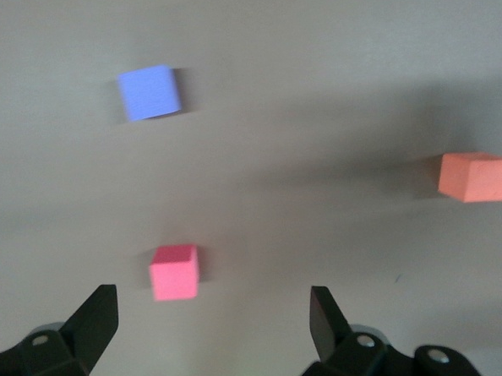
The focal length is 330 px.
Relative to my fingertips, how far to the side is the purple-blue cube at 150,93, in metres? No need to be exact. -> 0.10 m left, more or less.
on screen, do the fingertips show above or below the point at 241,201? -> In the picture, the fingertips are below the point at 241,201.
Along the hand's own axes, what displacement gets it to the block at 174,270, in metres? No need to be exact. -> Move 0.08 m left, 0.10 m down and 0.31 m forward.
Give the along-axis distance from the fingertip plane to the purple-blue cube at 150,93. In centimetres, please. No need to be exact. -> Estimated 27 cm.
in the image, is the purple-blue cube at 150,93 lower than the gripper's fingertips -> No.
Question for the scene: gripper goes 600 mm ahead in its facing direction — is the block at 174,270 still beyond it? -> No
